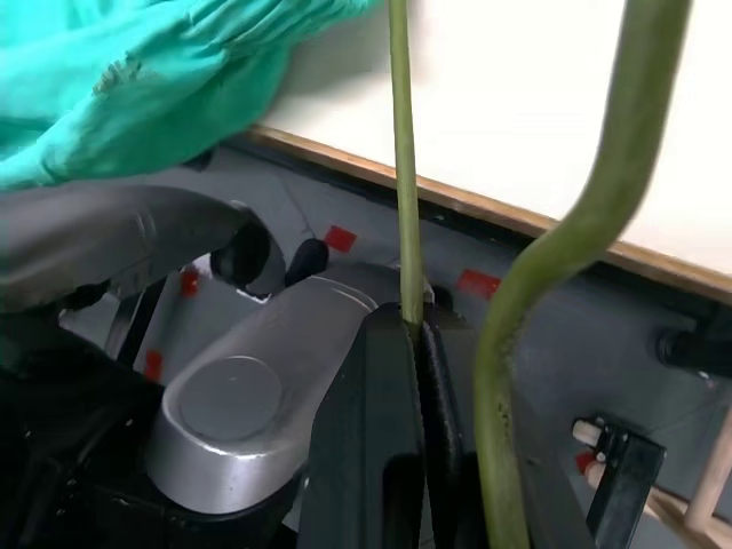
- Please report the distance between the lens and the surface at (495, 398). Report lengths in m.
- 0.058 metres
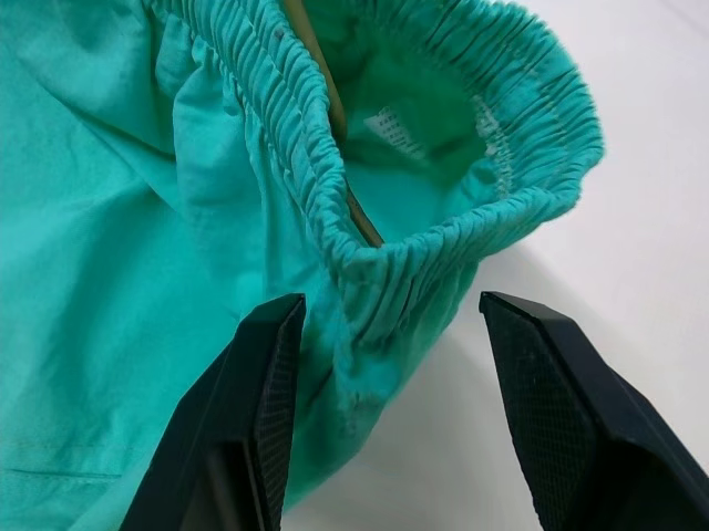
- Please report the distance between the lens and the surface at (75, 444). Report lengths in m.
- 0.110 metres
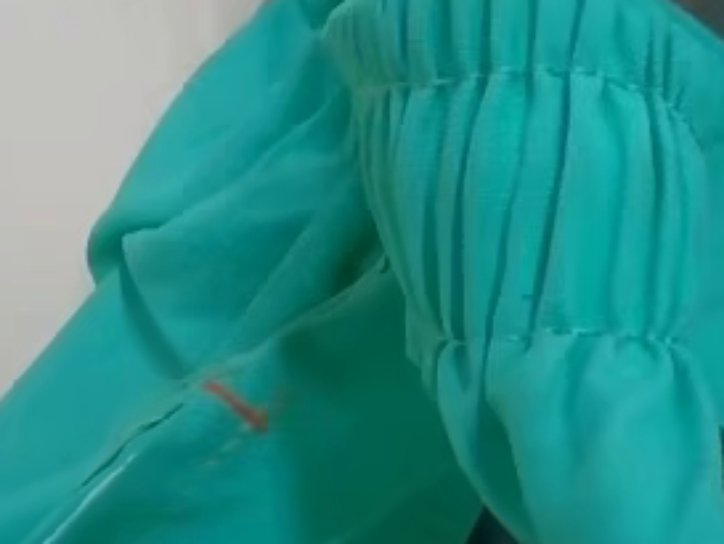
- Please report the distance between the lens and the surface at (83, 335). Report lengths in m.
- 0.221 metres
